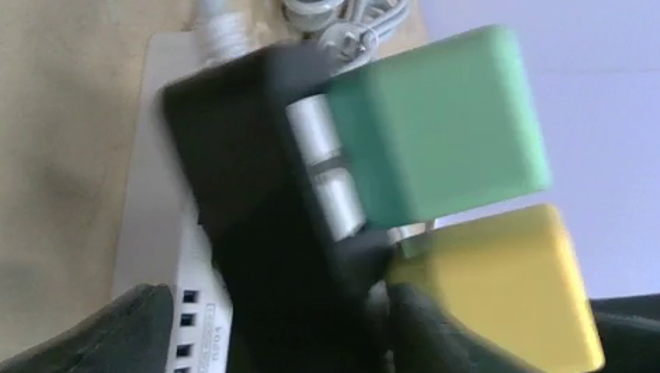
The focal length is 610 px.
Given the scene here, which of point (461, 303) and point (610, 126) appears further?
point (610, 126)

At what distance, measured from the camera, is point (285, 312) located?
0.132m

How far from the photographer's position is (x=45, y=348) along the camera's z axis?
0.097 meters

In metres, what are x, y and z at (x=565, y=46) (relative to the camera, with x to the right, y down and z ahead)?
(0.320, -0.190, 0.835)

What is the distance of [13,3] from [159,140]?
0.256 ft

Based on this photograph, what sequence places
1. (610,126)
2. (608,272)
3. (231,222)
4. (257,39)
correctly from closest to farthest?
1. (231,222)
2. (257,39)
3. (608,272)
4. (610,126)

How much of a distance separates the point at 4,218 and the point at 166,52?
0.100 metres

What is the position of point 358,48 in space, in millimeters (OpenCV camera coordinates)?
(20, -96, 424)

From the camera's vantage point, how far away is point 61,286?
8.51 inches

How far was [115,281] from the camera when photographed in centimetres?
24.3

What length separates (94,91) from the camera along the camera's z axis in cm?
22.8

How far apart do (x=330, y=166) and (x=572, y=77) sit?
34.24 inches

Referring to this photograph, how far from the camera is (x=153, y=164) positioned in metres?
0.247

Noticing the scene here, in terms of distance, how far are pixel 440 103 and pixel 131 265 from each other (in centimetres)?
15.7

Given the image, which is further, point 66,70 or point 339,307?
point 66,70

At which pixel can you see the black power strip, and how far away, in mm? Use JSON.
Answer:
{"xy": [267, 218], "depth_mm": 128}

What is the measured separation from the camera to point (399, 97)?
139 mm

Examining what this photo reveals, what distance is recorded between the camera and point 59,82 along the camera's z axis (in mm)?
211
